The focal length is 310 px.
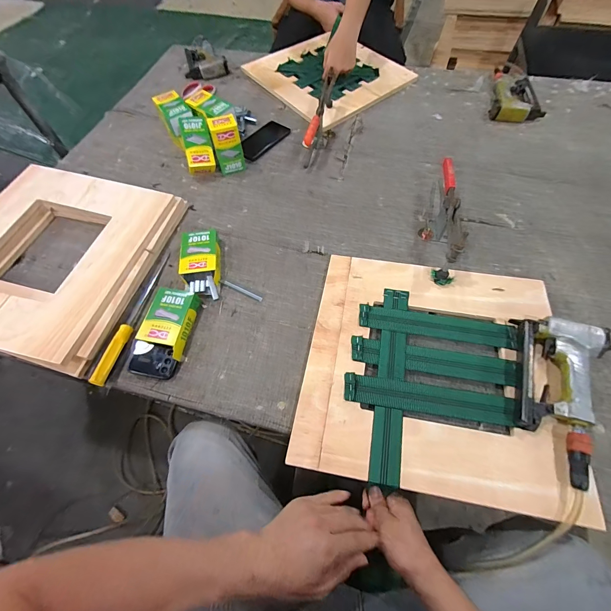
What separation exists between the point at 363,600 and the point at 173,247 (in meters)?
0.710

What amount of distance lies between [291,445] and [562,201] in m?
0.799

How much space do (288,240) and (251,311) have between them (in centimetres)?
19.1

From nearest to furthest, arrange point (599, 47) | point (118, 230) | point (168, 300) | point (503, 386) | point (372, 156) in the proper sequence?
point (503, 386), point (168, 300), point (118, 230), point (372, 156), point (599, 47)

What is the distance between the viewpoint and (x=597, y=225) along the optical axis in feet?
2.214

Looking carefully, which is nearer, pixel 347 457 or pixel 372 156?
pixel 347 457

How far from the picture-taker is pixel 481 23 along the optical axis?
4.951 feet

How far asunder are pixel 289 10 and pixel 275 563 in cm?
169.4

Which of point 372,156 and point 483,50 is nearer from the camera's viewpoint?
point 372,156

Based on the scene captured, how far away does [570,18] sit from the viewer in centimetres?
133.7

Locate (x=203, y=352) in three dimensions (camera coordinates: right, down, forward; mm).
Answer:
(-189, 87, 572)

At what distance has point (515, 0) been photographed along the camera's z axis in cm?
134.5

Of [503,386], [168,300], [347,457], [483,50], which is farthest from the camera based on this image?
[483,50]

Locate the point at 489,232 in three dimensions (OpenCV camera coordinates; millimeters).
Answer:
(404, -160, 679)

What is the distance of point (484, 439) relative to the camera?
1.573ft

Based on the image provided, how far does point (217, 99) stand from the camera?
79.1cm

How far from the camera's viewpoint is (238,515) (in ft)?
1.530

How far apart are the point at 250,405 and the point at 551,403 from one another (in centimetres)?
47.3

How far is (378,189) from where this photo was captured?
2.496 feet

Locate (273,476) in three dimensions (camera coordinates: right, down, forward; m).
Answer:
(-0.100, 0.541, 0.975)

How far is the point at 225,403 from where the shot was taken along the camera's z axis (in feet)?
1.722

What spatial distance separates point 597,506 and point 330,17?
1543 mm

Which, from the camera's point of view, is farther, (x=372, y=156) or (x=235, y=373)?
(x=372, y=156)
